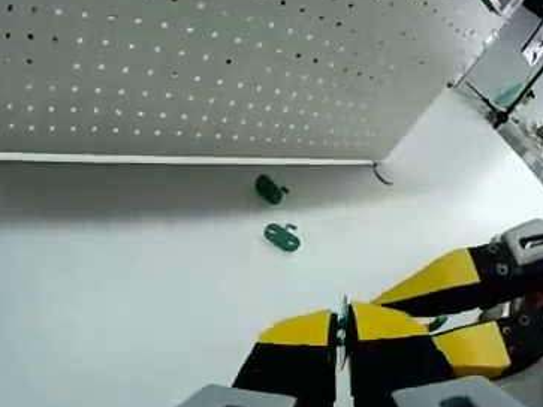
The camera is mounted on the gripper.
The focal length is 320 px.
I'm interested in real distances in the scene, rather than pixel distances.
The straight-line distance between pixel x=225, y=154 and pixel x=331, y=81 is 0.17 m.
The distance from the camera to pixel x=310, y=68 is 0.35 m.
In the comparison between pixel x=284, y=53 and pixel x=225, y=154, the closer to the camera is pixel x=284, y=53.
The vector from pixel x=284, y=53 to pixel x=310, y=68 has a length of 0.04 m.
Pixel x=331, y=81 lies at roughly 0.38 m from the camera.
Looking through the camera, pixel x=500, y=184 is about 0.93 m away.
